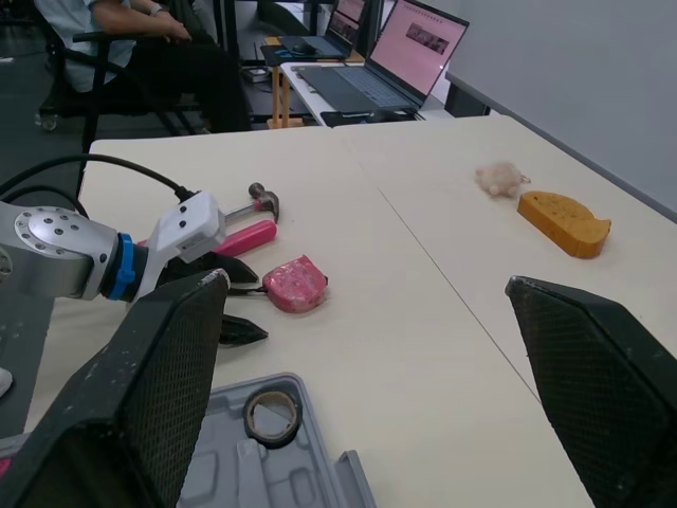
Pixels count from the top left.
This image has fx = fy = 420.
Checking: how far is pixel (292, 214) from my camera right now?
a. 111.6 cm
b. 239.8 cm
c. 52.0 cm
c.

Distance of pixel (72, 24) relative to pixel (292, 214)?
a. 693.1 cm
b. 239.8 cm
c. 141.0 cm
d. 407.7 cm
c.

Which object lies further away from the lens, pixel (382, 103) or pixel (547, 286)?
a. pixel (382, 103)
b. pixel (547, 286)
a.

